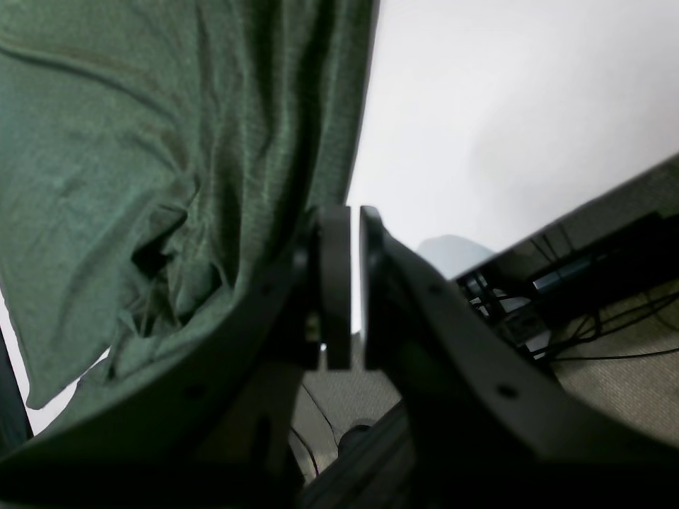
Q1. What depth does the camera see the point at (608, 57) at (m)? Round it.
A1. 0.10 m

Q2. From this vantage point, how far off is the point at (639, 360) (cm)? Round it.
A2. 67 cm

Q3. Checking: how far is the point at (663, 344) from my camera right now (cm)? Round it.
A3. 64 cm

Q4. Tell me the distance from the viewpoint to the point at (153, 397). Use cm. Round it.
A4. 6 cm

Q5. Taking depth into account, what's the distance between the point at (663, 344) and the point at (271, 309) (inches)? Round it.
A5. 33 in

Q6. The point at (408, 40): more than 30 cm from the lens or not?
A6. no

